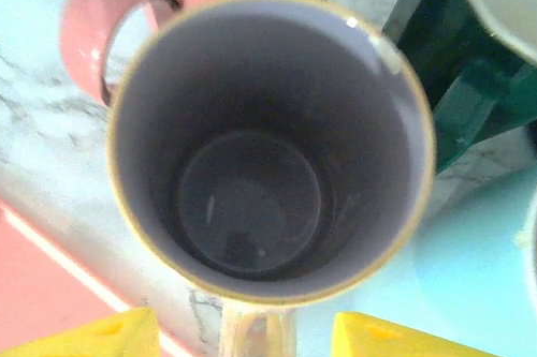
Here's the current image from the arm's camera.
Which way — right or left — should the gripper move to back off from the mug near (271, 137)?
left
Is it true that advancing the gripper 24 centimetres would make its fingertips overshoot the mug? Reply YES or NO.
YES
